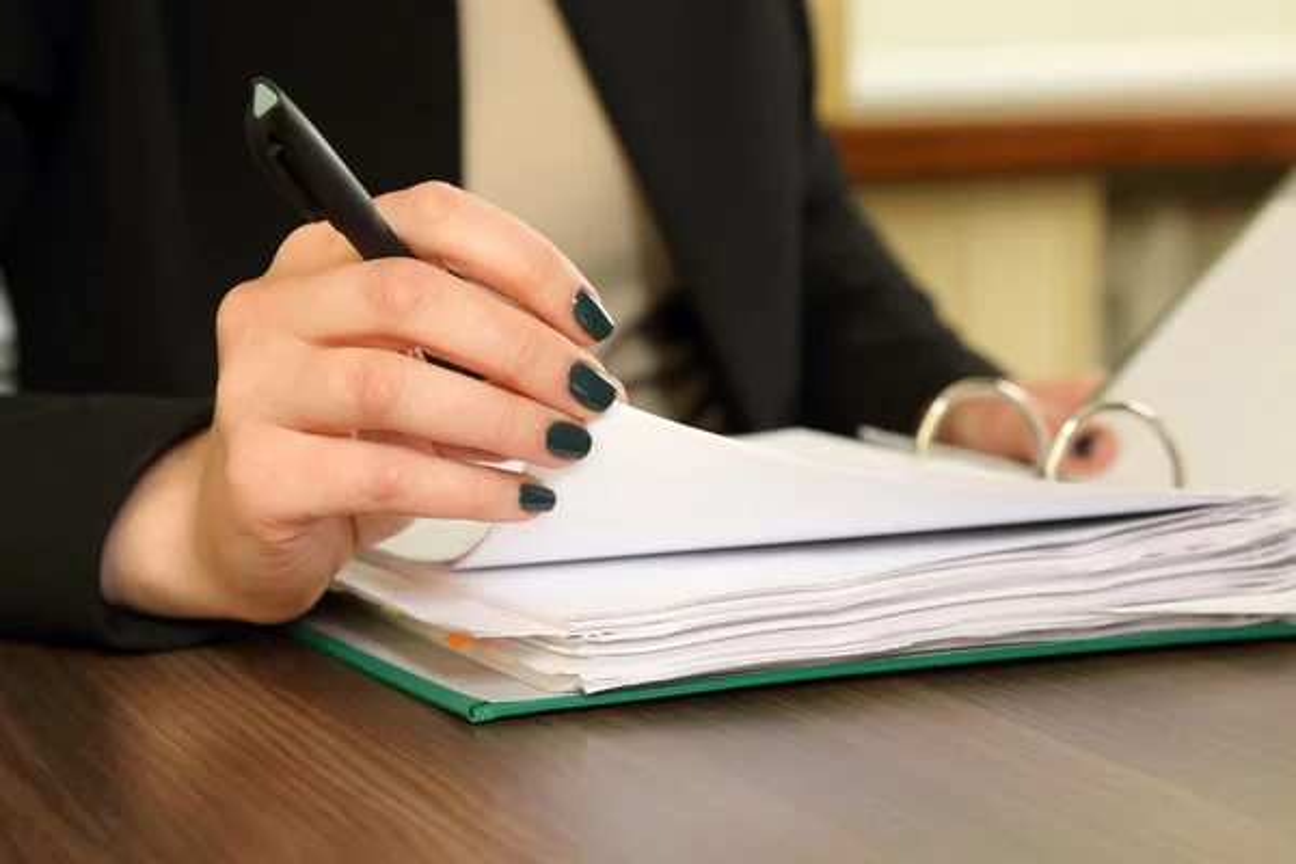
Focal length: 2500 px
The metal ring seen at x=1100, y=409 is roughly 3.9 cm across.
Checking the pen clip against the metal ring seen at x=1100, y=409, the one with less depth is the pen clip.
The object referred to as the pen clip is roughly 3.9 cm long.
